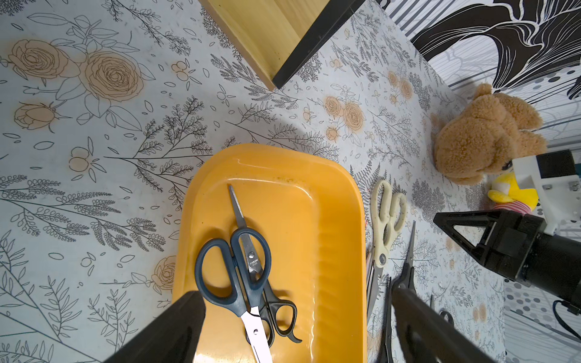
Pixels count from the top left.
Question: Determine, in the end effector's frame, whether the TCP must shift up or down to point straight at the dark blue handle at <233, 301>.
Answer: Go down.

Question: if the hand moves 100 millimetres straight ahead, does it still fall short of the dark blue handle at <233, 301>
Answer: No

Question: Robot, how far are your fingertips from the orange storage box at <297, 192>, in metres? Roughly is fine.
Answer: It measures 0.15 metres.

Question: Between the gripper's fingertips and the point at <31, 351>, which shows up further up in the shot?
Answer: In the shot, the gripper's fingertips appear further up.

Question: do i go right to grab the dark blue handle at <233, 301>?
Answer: No

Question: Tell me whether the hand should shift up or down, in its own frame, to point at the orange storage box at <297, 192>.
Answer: Go down.

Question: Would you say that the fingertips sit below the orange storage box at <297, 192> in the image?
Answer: Yes.

